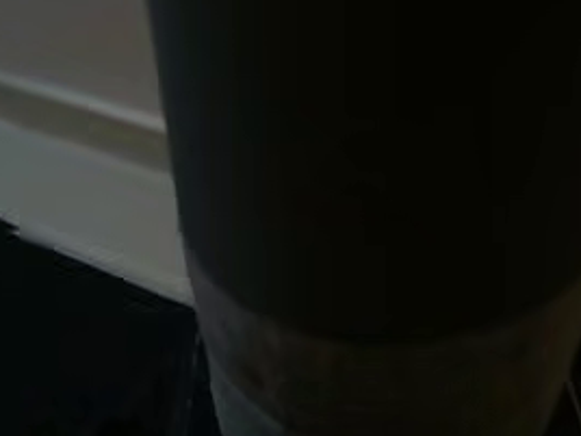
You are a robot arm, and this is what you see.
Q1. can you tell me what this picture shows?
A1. a dim close-up of a big dark rounded object with a lighter band near its bottom, next to a pale ridged surface and a black area on the left.

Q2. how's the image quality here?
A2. it's very dark and blurry, so most details are hard to make out.

Q3. How far off is pixel (540, 228) from whoever took this picture in inches? Digits only.
A3. 2.1

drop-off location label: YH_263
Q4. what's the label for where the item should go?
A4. YH_263

Q5. Can you tell how far the thick grey shaft @ (419, 165) is from the camera in inches? Digits only.
A5. 1.9

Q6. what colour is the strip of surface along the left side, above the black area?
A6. pale grey or off-white

Q7. Need to know if pixel (181, 424) is further from the camera than pixel (486, 61). Return a boolean.
A7. true

